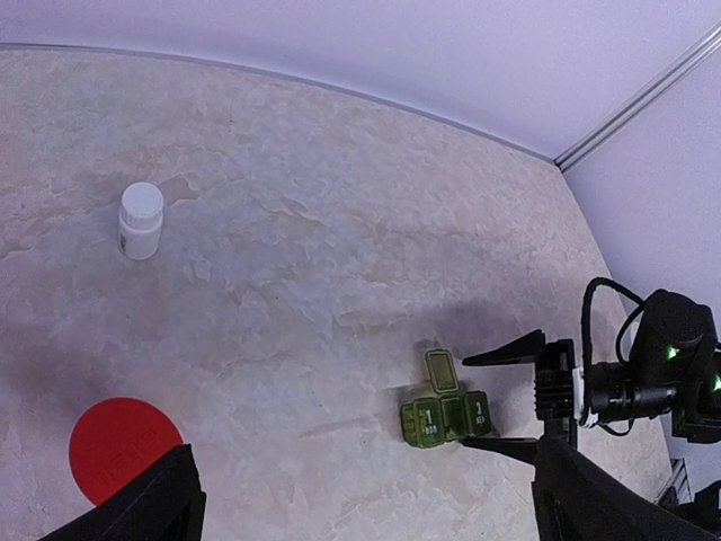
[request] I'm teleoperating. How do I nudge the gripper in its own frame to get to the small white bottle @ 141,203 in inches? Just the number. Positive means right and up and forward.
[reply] (-5.7, 1.0, 6.6)
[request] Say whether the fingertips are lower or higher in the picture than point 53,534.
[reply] higher
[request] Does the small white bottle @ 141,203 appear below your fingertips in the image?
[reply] no
